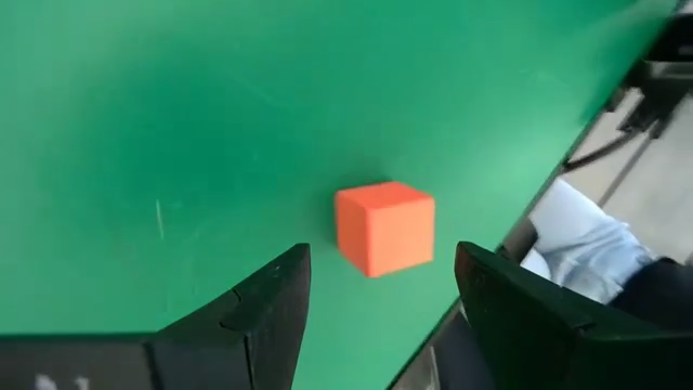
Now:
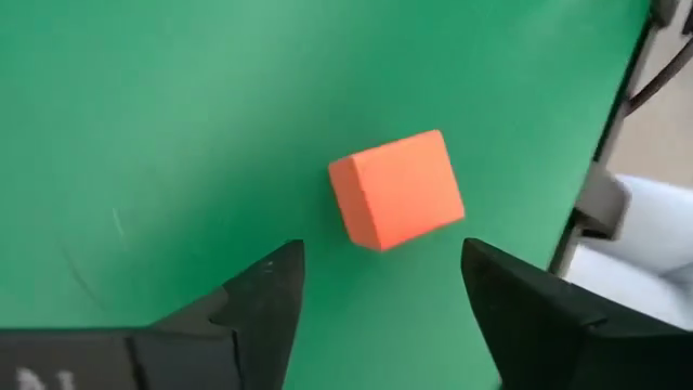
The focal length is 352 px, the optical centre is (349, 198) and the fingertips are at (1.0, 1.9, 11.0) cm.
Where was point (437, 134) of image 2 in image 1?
[432, 205]
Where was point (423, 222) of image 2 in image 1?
[405, 261]
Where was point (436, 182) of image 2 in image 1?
[421, 239]
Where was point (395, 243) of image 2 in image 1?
[383, 272]
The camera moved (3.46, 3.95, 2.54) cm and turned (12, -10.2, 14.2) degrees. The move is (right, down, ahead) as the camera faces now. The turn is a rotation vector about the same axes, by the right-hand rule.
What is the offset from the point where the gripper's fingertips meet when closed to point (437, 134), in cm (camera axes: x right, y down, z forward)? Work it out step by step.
Match in image 1: (432, 205)
Lens distortion: small
Without the rotation = (432, 205) rotated by (-12, 10.2, -14.2) degrees = (513, 251)
Shift in y = 251 − 134 = 117 px
Pixels from centre = 251 − 198 = 53 px
Depth = (focal length × move down − pixels from centre × move ahead) / shift = (352 × 3.95 − 53 × 2.54) / 117 = (1390.4 − 134.62) / 117 = 1255.78 / 117 = 10.7 cm
Right of the camera = (x − centre x) × depth / focal length = (437 − 349) × 10.7 / 352 = 2.7 cm
Down from the camera = (y − centre y) × depth / focal length = (134 − 198) × 10.7 / 352 = -1.9 cm
From the fingertips = (right, down, depth) − fingertips = (2.7, -1.9, 10.7) − (1.0, 1.9, 11.0) = (1.7, -3.8, -0.3) cm
Between the fingers? no
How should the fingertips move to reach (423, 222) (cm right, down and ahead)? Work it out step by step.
Match in image 1: (405, 261)
Lens distortion: small
Without the rotation = (405, 261) rotated by (-12, 10.2, -14.2) degrees = (502, 320)
Shift in y = 320 − 222 = 98 px
Pixels from centre = 320 − 198 = 122 px
Depth = (focal length × move down − pixels from centre × move ahead) / shift = (352 × 3.95 − 122 × 2.54) / 98 = (1390.4 − 309.88) / 98 = 1080.52 / 98 = 11.0 cm
Right of the camera = (x − centre x) × depth / focal length = (423 − 349) × 11.0 / 352 = 2.3 cm
Down from the camera = (y − centre y) × depth / focal length = (222 − 198) × 11.0 / 352 = 0.8 cm
From the fingertips = (right, down, depth) − fingertips = (2.3, 0.8, 11.0) − (1.0, 1.9, 11.0) = (1.3, -1.1, 0.0) cm
Between the fingers? maybe
